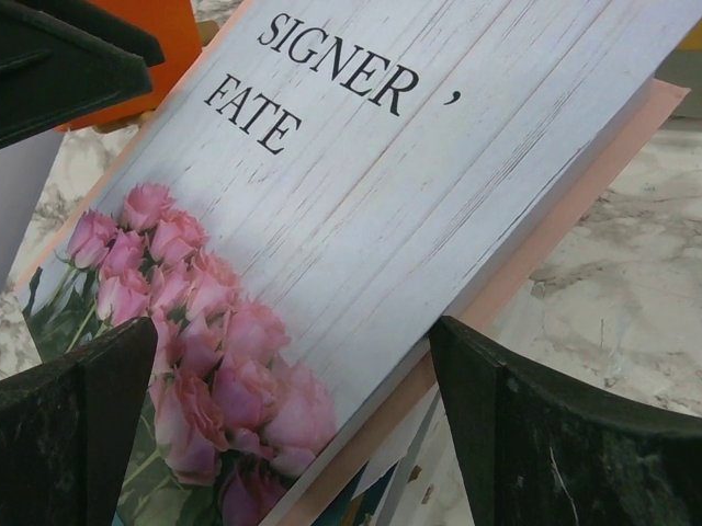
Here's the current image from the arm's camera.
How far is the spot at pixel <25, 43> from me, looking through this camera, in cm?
16.2 centimetres
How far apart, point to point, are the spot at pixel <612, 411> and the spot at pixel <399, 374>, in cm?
5.8 centimetres
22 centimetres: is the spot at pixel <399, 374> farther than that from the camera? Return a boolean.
False
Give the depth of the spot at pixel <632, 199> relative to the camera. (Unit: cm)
37.5 centimetres
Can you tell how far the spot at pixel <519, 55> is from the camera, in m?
0.136 metres
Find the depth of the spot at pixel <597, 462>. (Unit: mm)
68 millimetres
